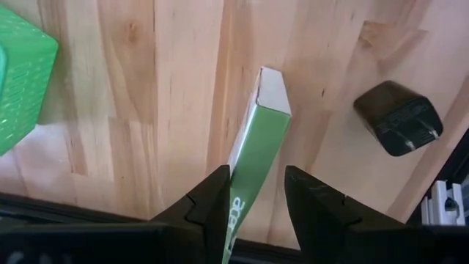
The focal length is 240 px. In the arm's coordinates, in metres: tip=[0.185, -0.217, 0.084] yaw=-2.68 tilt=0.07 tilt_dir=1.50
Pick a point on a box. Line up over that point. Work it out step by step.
Box: pixel (258, 139)
Where the gripper would land: (258, 175)
Gap right in the image ≈ -0.001 m
Gap up in the image ≈ 0.021 m
Image right, in the arm's axes = (cos(yaw), sin(yaw)) = (cos(-2.68), sin(-2.68)) = (-0.895, -0.445)
Image up, in the arm's axes = (-sin(yaw), cos(yaw)) = (0.445, -0.895)
Move = gap right * image right + gap up * image up = -0.001 * (-0.895, -0.445) + 0.021 * (0.445, -0.895) = (0.010, -0.018) m
Target = tip + move = (0.185, -0.217) + (0.010, -0.018) = (0.195, -0.235) m
Distance to move = sqrt(0.010^2 + (-0.018)^2) = 0.021 m
Lined up to begin with (within 0.02 m)? 0.021 >= 0.02, so no
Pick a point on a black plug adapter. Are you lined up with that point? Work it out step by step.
Black plug adapter: pixel (399, 116)
Where the gripper would land: (258, 175)
Gap right in the image ≈ 0.078 m
Gap up in the image ≈ 0.018 m
Image right, in the arm's axes = (cos(yaw), sin(yaw)) = (cos(-2.68), sin(-2.68)) = (-0.895, -0.445)
Image up, in the arm's axes = (-sin(yaw), cos(yaw)) = (0.445, -0.895)
Move = gap right * image right + gap up * image up = 0.078 * (-0.895, -0.445) + 0.018 * (0.445, -0.895) = (-0.062, -0.051) m
Target = tip + move = (0.185, -0.217) + (-0.062, -0.051) = (0.123, -0.268) m
Distance to move = sqrt((-0.062)^2 + (-0.051)^2) = 0.080 m
Lined up (within 0.02 m)? 0.080 >= 0.02, so no
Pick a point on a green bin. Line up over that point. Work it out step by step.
Green bin: pixel (17, 87)
Where the gripper would land: (258, 175)
Gap right in the image ≈ -0.153 m
Gap up in the image ≈ 0.029 m
Image right, in the arm's axes = (cos(yaw), sin(yaw)) = (cos(-2.68), sin(-2.68)) = (-0.895, -0.445)
Image up, in the arm's axes = (-sin(yaw), cos(yaw)) = (0.445, -0.895)
Move = gap right * image right + gap up * image up = -0.153 * (-0.895, -0.445) + 0.029 * (0.445, -0.895) = (0.150, 0.042) m
Target = tip + move = (0.185, -0.217) + (0.150, 0.042) = (0.335, -0.175) m
Distance to move = sqrt(0.150^2 + 0.042^2) = 0.156 m
Lined up to begin with (within 0.02 m)? 0.156 >= 0.02, so no
